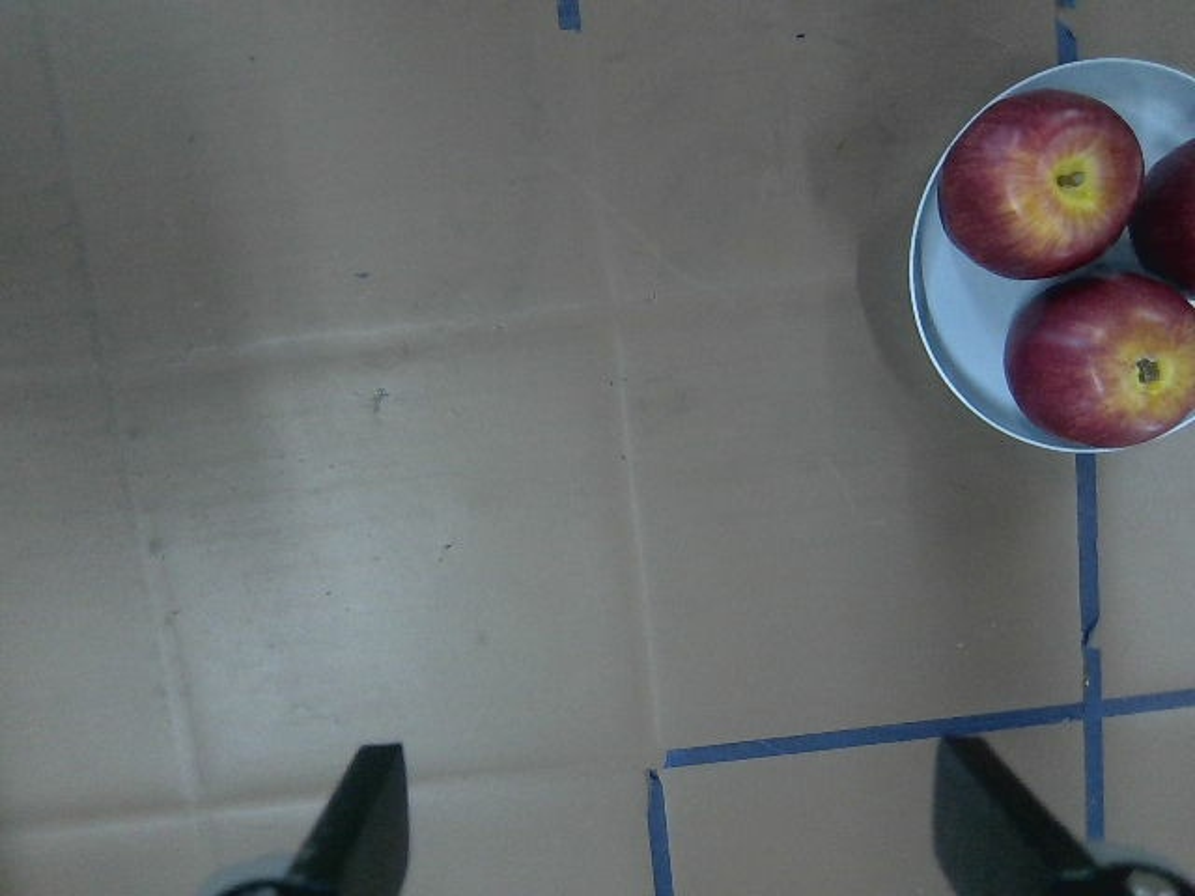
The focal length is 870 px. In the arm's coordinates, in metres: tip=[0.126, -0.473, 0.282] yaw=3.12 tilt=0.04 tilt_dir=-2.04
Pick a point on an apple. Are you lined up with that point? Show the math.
Apple: at (1042, 176)
Where the gripper would land: (621, 525)
Offset right in the picture ≈ 0.172 m
Offset up in the picture ≈ 0.151 m
Picture right, in the arm's axes = (cos(yaw), sin(yaw)) = (cos(3.12), sin(3.12)) = (-1.000, 0.022)
Picture up, in the arm's axes = (-sin(yaw), cos(yaw)) = (-0.022, -1.000)
Move = offset right × picture right + offset up × picture up = 0.172 × (-1.000, 0.022) + 0.151 × (-0.022, -1.000) = (-0.175, -0.147) m
Goal = tip + move = (0.126, -0.473) + (-0.175, -0.147) = (-0.049, -0.620) m
Distance to move = √((-0.175)² + (-0.147)²) = 0.229 m
Lined up (within 0.02 m)? 0.229 ≥ 0.02, so no
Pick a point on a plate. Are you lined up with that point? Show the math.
Plate: at (964, 307)
Where the gripper would land: (621, 525)
Offset right in the picture ≈ 0.168 m
Offset up in the picture ≈ 0.105 m
Picture right, in the arm's axes = (cos(yaw), sin(yaw)) = (cos(3.12), sin(3.12)) = (-1.000, 0.022)
Picture up, in the arm's axes = (-sin(yaw), cos(yaw)) = (-0.022, -1.000)
Move = offset right × picture right + offset up × picture up = 0.168 × (-1.000, 0.022) + 0.105 × (-0.022, -1.000) = (-0.170, -0.101) m
Goal = tip + move = (0.126, -0.473) + (-0.170, -0.101) = (-0.044, -0.574) m
Distance to move = √((-0.170)² + (-0.101)²) = 0.198 m
Lined up (within 0.02 m)? 0.198 ≥ 0.02, so no
